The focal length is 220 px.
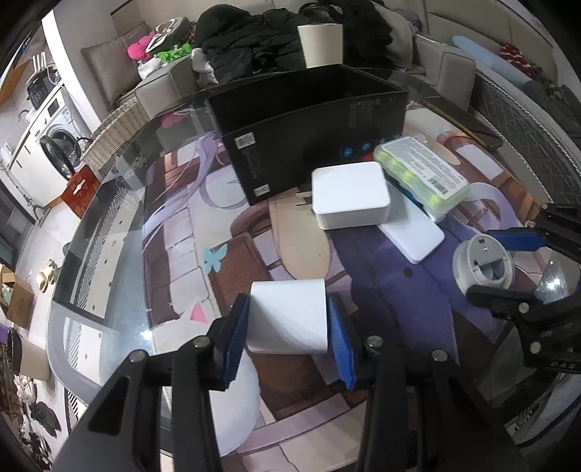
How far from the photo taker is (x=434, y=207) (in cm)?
13.4

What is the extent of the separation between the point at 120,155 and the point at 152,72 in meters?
0.504

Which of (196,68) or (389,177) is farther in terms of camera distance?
(196,68)

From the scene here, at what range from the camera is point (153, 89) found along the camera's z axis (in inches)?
22.23

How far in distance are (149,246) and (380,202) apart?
20.9 cm

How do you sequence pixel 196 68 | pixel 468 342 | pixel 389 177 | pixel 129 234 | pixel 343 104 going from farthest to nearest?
pixel 196 68 > pixel 129 234 > pixel 389 177 > pixel 343 104 > pixel 468 342

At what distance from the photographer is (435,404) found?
0.044 metres

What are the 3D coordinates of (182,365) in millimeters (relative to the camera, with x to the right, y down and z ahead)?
(-36, 42, 61)

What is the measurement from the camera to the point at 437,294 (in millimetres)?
128

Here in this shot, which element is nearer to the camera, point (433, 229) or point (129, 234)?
point (433, 229)

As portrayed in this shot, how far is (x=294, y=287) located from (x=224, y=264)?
0.238ft

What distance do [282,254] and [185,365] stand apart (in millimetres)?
112

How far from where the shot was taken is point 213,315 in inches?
5.74

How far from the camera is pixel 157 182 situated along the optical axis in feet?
0.815

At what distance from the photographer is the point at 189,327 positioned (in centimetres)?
14.3

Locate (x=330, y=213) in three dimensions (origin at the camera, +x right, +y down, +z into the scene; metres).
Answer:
(0.028, -0.019, 0.150)

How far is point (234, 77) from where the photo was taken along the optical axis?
0.607 meters

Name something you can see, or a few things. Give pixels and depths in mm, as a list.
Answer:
- open black box [312, 119]: 150 mm
- white rounded block [289, 320]: 109 mm
- white square box [350, 194]: 150 mm
- green labelled case [423, 174]: 142 mm
- flat white slab [414, 232]: 150 mm
